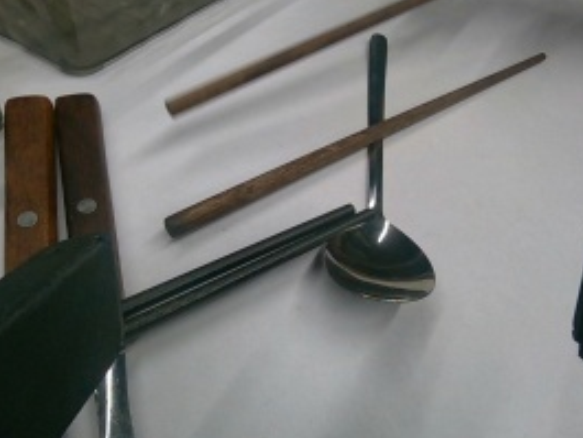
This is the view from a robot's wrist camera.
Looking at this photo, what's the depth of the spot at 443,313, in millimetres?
163 millimetres

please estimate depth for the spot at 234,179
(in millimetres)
189 millimetres

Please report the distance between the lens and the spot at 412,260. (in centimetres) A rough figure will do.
16 centimetres

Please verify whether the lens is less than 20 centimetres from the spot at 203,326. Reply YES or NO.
YES

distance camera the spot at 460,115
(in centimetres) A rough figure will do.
24 centimetres

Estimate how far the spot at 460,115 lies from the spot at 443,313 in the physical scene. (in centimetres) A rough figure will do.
12 centimetres

